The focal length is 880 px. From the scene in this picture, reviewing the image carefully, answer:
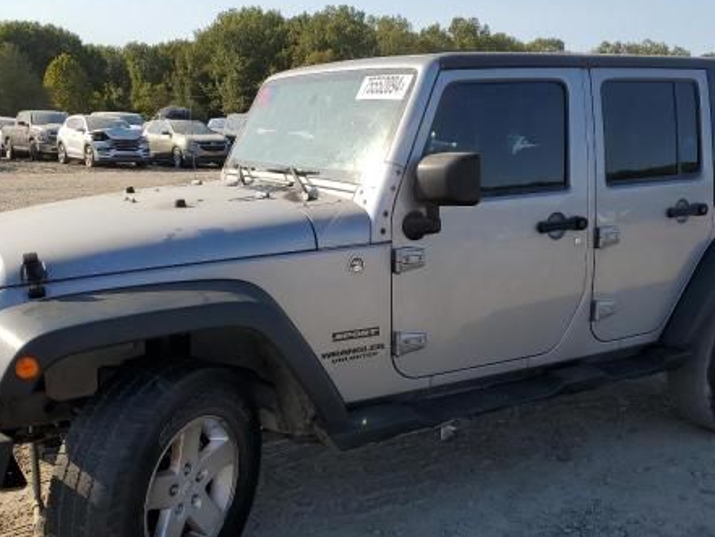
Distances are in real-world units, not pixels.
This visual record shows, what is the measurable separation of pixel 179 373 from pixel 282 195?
3.45ft

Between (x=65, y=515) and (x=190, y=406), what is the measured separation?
0.53m

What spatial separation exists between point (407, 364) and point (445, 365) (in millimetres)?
210

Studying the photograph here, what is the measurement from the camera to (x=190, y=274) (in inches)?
124

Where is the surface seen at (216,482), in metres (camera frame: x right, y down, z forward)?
(-0.52, 0.79, 3.24)

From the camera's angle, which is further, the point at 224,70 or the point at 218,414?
the point at 224,70

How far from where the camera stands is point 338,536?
372cm

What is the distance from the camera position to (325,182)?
3840 mm

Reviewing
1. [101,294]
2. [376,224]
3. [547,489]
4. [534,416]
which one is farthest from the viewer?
[534,416]

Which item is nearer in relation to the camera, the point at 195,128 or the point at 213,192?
the point at 213,192

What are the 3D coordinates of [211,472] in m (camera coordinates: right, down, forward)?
(-0.53, 0.74, 3.18)

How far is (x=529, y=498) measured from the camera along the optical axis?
4.09 m

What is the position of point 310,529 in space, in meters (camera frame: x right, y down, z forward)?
(-0.20, 1.13, 3.77)

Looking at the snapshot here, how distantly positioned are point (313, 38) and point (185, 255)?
5929 centimetres

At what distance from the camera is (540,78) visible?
13.4ft

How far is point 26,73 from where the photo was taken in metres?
66.5

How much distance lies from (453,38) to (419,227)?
73942mm

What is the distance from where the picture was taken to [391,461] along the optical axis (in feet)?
14.7

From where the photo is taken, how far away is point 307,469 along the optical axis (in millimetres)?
4370

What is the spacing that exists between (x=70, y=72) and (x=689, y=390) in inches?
2372

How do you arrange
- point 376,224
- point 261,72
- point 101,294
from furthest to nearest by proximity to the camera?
point 261,72 → point 376,224 → point 101,294

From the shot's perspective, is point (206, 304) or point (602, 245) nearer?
point (206, 304)

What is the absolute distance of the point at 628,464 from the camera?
4.51 m
